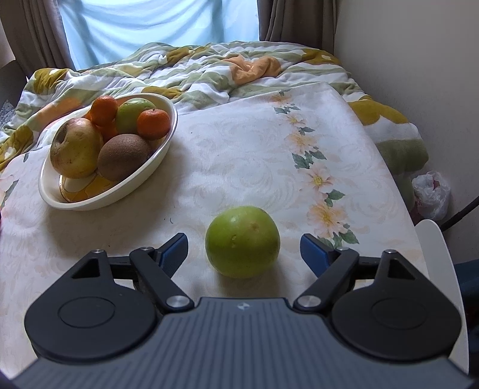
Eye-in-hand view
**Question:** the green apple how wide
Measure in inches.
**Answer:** 1.9

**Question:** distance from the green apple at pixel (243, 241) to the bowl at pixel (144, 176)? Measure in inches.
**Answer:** 4.7

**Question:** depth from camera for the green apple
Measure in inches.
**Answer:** 5.0

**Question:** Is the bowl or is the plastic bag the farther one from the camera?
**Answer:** plastic bag

